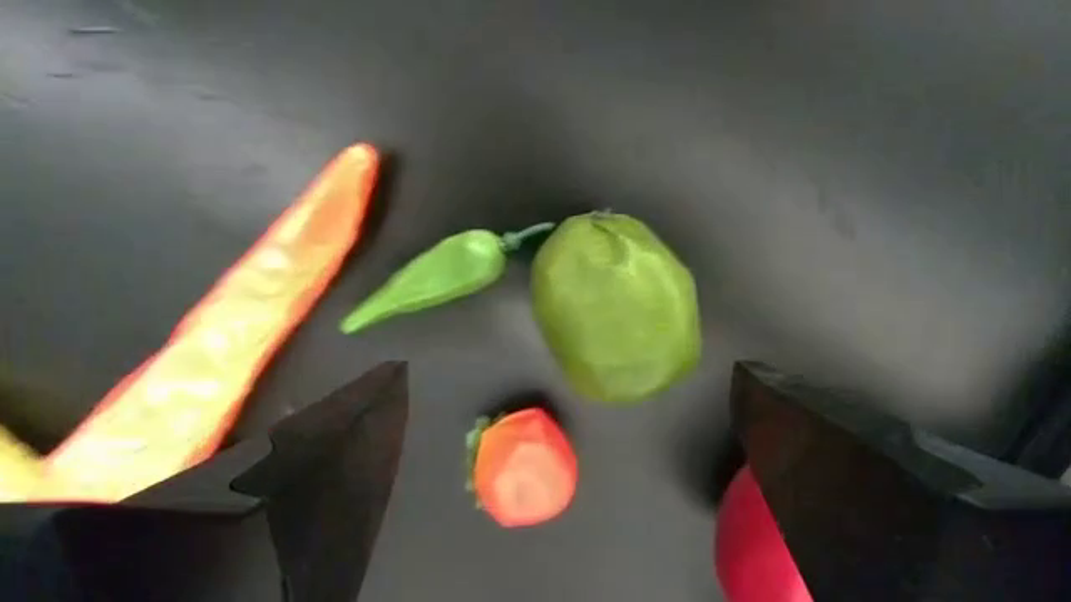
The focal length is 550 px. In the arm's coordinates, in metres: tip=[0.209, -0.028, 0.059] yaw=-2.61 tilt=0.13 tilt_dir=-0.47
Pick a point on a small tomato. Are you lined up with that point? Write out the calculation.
Small tomato: at (522, 465)
Going straight down, the gripper lands at: (582, 342)
Gap right in the image: about -0.015 m
Gap up in the image: about -0.042 m
Image right, in the arm's axes = (cos(yaw), sin(yaw)) = (cos(-2.61), sin(-2.61)) = (-0.862, -0.507)
Image up, in the arm's axes = (-sin(yaw), cos(yaw)) = (0.507, -0.862)
Move = gap right * image right + gap up * image up = -0.015 * (-0.862, -0.507) + (-0.042) * (0.507, -0.862) = (-0.008, 0.044) m
Target = tip + move = (0.209, -0.028) + (-0.008, 0.044) = (0.201, 0.016) m
Distance to move = sqrt((-0.008)^2 + 0.044^2) = 0.045 m
Lined up (within 0.02 m)? 0.045 >= 0.02, so no
